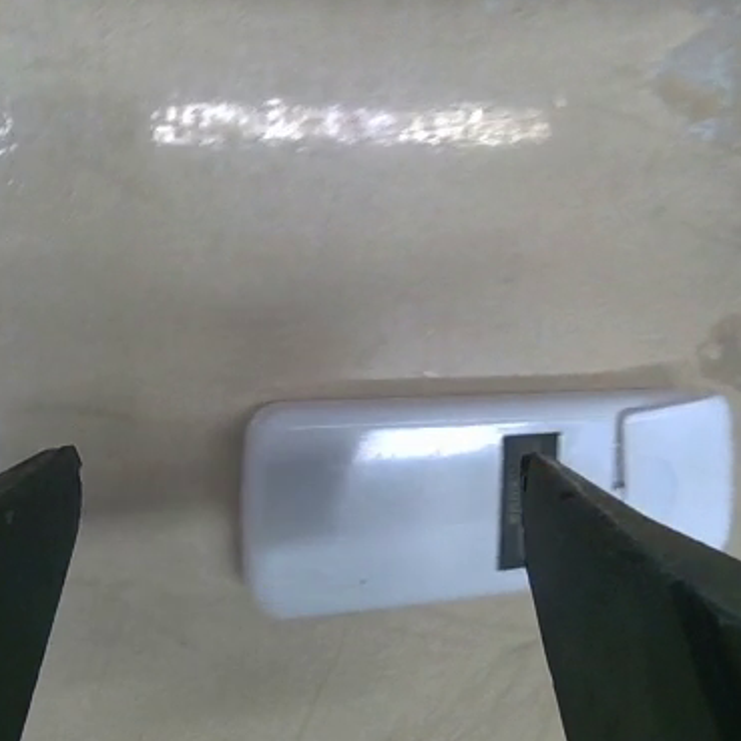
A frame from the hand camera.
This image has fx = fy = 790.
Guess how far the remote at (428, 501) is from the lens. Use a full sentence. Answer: The remote at (428, 501) lies at roughly 19.8 cm from the camera.
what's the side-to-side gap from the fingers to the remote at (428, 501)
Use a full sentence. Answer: The arm's lateral step to align the jaws with the remote at (428, 501) is 3.1 cm right.
